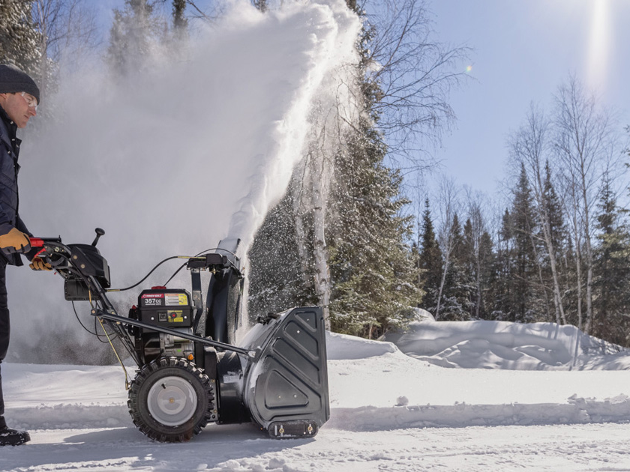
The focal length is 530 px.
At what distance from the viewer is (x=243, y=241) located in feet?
20.4

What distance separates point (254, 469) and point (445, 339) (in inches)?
512

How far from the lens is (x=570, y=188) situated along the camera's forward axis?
16.1m

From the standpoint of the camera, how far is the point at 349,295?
12643 mm

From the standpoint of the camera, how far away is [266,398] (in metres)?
2.63

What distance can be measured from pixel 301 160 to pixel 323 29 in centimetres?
256

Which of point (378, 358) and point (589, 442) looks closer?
point (589, 442)

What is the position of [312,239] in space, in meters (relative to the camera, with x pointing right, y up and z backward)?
(-0.02, -0.07, -11.18)

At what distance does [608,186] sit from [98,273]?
1790cm

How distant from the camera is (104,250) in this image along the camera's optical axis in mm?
7679

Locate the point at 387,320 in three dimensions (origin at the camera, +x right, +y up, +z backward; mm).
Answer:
(1963, -2252, -14053)

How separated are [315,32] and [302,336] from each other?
234 inches

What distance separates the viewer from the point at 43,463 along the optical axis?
7.78 ft

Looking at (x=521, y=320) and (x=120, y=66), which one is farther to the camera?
(x=521, y=320)

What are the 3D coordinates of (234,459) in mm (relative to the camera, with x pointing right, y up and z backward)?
(-325, -928, -2260)

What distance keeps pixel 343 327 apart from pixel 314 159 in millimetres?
4530

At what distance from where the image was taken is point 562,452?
2272mm

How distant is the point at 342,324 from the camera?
12.5 m

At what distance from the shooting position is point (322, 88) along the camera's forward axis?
29.9ft

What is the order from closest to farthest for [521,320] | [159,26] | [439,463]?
[439,463], [159,26], [521,320]

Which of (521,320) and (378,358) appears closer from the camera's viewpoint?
(378,358)

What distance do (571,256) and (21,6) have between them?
21.6 meters

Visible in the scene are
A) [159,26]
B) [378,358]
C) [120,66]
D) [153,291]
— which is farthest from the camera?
[159,26]
